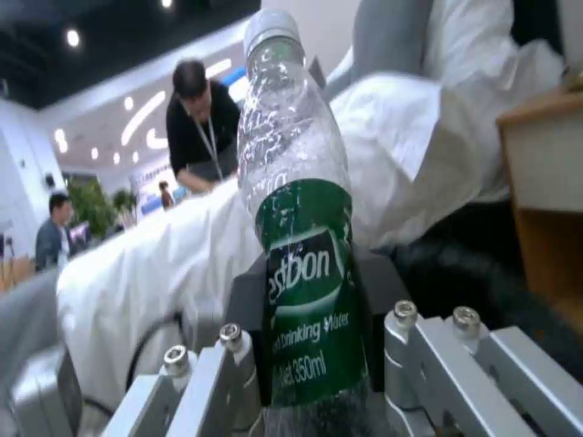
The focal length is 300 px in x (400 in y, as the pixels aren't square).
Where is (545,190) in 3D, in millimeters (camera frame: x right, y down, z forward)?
(505, -36, 590)

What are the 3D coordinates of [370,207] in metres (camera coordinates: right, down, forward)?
(0.167, -0.012, 0.634)

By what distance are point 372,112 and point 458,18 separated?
399 millimetres

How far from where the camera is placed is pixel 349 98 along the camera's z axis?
76.4cm

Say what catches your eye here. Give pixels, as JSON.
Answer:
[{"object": "label", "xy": [310, 292]}]

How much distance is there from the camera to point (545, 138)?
1.833 ft

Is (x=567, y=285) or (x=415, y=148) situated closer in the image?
(x=415, y=148)

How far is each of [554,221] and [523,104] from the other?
213 mm

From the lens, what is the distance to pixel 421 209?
0.657 metres

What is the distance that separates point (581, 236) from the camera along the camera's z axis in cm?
69.0

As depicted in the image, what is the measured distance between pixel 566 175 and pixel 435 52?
450 mm

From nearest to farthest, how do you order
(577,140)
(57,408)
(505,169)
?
(57,408), (577,140), (505,169)

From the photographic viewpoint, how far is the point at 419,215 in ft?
2.167

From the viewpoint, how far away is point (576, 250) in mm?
691

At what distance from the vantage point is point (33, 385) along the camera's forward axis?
186 mm

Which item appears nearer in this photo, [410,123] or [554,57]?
[410,123]

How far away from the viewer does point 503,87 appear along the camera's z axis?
2.414 ft
